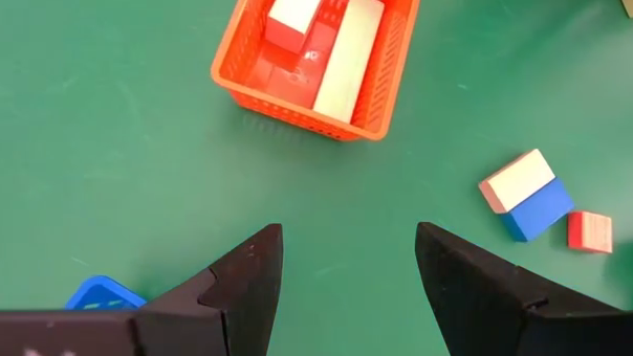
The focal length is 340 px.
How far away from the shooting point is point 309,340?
0.773 ft

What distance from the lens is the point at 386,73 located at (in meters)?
0.239

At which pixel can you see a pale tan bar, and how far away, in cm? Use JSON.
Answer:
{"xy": [348, 56], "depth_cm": 26.6}

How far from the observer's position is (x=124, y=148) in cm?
23.5

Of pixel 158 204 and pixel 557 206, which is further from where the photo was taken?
pixel 557 206

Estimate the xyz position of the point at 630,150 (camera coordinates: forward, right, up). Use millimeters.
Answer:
(333, 311, 27)

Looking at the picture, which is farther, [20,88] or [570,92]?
[570,92]

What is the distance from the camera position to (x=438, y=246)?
0.287 feet

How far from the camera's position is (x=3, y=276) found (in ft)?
0.671

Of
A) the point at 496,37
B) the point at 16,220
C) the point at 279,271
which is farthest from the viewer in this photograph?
the point at 496,37

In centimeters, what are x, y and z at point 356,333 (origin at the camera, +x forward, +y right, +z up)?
(24.4, 2.9, -11.3)

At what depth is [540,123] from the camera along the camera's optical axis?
0.317 m

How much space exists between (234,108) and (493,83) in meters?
0.236

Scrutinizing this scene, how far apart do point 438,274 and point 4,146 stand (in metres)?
0.272

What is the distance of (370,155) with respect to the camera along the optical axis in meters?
0.274

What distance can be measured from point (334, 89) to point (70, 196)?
0.644ft

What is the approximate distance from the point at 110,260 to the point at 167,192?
56 mm

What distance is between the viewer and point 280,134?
26.1 centimetres
